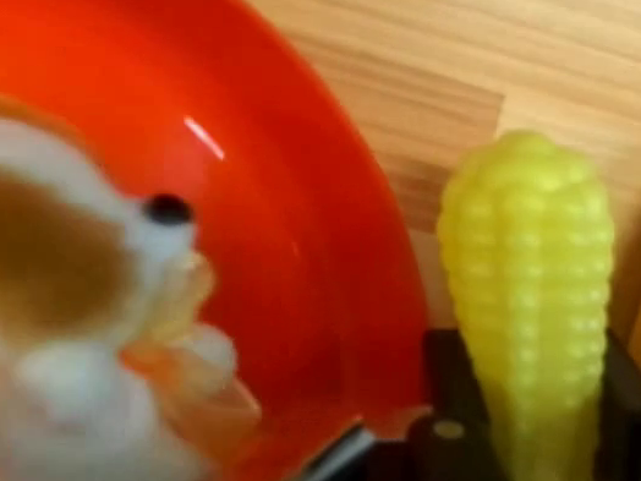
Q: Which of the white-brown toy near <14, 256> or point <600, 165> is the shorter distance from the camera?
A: The white-brown toy near <14, 256> is nearer the lens.
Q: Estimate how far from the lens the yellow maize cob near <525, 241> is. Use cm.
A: That's 14.9 cm.
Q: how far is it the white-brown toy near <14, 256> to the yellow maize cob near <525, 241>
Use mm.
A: ~88 mm
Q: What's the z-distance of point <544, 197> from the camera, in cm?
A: 15.0 cm from the camera.
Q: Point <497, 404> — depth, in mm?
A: Around 141 mm.
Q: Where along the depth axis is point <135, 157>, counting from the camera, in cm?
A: Somewhere near 18.4 cm.
